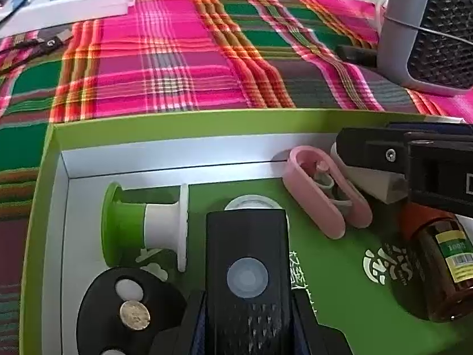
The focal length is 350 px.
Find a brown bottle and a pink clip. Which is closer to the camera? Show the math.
Brown bottle: pixel (450, 272), depth ≈ 12.1 cm
Pink clip: pixel (314, 193), depth ≈ 15.5 cm
Depths: 12.1 < 15.5
Closer to the camera: brown bottle
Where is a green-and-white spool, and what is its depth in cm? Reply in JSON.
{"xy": [144, 227], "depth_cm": 12.1}
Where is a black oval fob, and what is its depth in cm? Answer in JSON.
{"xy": [127, 324], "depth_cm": 9.8}
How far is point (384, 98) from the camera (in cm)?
25.4
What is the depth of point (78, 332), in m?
0.094
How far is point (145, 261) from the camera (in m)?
0.139
